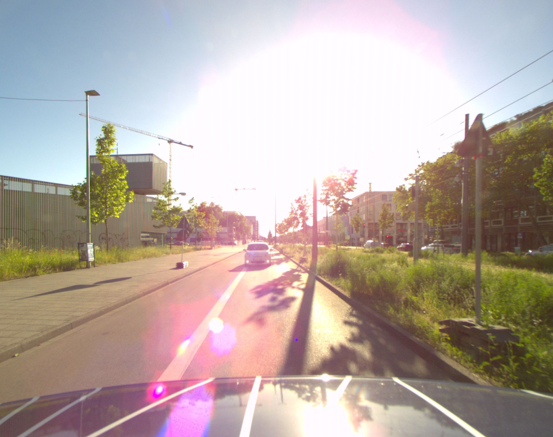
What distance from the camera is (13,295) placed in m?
6.95

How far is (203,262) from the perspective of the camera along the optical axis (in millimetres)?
18818

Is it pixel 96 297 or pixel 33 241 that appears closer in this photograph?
pixel 96 297

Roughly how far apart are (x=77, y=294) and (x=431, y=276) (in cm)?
1006

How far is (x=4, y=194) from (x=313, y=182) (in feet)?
67.0

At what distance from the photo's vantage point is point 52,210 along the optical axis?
1998cm

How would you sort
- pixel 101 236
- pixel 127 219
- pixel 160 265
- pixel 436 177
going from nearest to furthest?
pixel 160 265 < pixel 101 236 < pixel 127 219 < pixel 436 177

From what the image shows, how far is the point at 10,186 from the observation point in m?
16.8

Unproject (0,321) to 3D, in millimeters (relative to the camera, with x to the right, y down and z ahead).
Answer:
(-5503, 2048, 4755)

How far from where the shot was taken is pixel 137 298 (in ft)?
23.5

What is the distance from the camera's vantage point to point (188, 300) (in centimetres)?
731

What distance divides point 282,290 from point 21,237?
787 inches

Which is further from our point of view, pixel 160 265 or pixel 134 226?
pixel 134 226

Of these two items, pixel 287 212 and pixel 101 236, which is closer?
pixel 101 236

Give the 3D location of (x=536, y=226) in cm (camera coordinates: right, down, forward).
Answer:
(3176, 113, 3514)

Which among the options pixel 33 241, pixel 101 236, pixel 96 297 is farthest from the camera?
pixel 101 236

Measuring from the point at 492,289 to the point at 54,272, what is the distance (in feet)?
49.7

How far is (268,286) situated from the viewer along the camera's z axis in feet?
31.3

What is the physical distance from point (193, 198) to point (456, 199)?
123 feet

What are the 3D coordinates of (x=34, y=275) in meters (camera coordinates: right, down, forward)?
(-9.72, 2.26, 9.82)

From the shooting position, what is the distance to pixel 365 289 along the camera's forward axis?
256 inches

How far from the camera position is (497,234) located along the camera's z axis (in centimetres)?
4658

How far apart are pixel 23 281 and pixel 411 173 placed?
191ft
